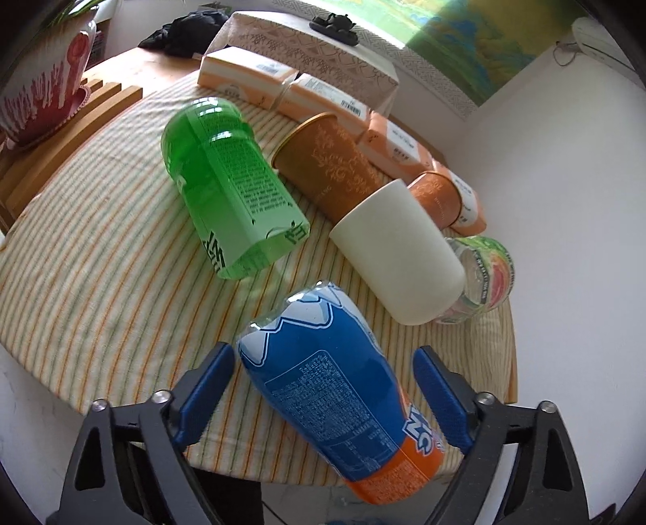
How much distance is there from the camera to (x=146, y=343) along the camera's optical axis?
0.112 metres

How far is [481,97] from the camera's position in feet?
3.396

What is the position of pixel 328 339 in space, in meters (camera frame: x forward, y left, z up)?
(0.098, -0.002, -0.026)

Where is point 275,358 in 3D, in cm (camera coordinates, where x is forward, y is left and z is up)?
(9.7, 2.0, -3.4)

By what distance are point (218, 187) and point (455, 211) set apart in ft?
0.781

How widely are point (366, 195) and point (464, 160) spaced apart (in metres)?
1.540

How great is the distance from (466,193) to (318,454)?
36.9 centimetres

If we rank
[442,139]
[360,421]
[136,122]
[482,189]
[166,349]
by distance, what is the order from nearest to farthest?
[360,421], [166,349], [136,122], [482,189], [442,139]

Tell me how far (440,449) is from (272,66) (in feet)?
1.349

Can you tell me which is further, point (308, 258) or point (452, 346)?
point (452, 346)

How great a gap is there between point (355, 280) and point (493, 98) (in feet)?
5.738

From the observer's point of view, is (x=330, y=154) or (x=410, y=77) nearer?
(x=330, y=154)

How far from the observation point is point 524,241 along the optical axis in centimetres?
77.4

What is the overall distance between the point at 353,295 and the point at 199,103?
0.183m

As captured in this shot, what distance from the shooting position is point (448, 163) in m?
1.430

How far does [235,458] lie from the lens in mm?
109

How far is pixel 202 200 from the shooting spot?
119 mm

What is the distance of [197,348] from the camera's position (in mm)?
127

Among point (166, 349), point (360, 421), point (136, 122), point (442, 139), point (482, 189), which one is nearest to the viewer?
point (360, 421)

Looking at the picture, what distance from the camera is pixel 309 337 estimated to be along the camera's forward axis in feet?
0.319

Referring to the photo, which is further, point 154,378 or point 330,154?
point 330,154

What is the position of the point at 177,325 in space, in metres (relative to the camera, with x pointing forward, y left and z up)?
(0.126, 0.087, -0.029)

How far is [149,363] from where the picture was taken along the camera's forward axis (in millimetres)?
109
